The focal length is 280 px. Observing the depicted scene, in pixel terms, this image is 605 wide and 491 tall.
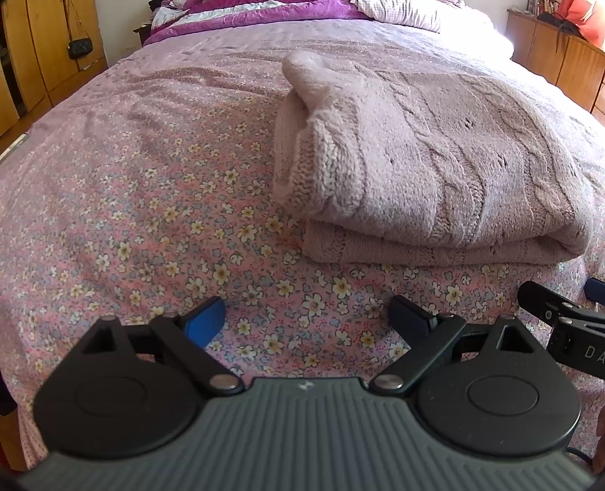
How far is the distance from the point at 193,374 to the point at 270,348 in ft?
0.219

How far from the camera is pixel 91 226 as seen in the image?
0.159 meters

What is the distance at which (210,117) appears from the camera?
25.3 cm

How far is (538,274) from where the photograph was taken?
146mm

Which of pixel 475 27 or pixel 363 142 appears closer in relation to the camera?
pixel 363 142

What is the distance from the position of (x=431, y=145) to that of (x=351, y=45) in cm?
46.6

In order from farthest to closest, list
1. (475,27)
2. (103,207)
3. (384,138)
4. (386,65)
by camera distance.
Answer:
(475,27)
(386,65)
(103,207)
(384,138)

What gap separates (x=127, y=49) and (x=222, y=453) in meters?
2.892

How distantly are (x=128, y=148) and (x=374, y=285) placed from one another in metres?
0.251

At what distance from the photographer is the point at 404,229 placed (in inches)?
4.53

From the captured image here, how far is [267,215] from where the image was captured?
165 mm

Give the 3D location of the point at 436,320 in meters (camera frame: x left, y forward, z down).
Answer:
(-0.048, 0.094, 0.033)

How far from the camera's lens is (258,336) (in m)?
0.127

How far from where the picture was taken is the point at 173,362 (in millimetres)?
71

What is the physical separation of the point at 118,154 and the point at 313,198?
0.764ft

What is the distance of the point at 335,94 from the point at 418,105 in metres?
0.078

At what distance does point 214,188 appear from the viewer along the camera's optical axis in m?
0.181

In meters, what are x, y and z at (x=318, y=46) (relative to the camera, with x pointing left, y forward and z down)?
(-0.022, 0.461, -0.363)

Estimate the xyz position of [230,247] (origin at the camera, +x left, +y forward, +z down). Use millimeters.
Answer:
(43, 152, 8)

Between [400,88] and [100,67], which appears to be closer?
[400,88]

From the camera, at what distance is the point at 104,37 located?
5.215 feet

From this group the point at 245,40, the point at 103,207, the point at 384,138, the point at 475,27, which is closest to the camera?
the point at 384,138

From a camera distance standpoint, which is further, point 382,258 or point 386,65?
point 386,65
